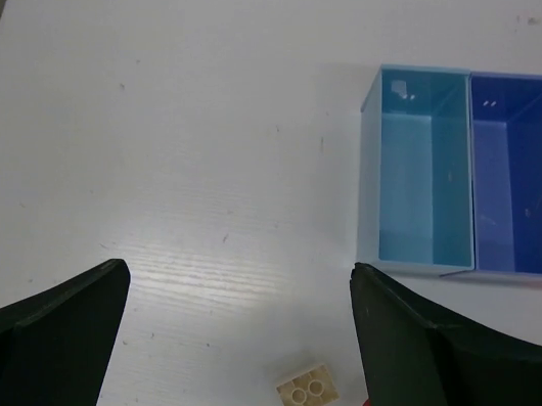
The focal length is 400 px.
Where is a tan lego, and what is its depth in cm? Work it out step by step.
Location: (306, 390)
Endpoints: (283, 403), (331, 379)
Size in pixels = √((331 − 283)² + (403 − 379)²) = 54 px
Physical size ≈ 4.5 cm
Depth = focal length × physical size ÷ size in pixels = 400 × 4.5 ÷ 54 = 33.3 cm
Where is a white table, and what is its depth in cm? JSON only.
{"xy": [179, 131], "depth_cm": 40.5}
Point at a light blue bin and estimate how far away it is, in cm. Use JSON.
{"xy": [369, 180], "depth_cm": 35.1}
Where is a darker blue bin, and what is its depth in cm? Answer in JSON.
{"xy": [523, 161], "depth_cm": 36.5}
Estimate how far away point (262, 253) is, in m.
0.378
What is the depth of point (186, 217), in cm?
38.7
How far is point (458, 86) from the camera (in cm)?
34.3
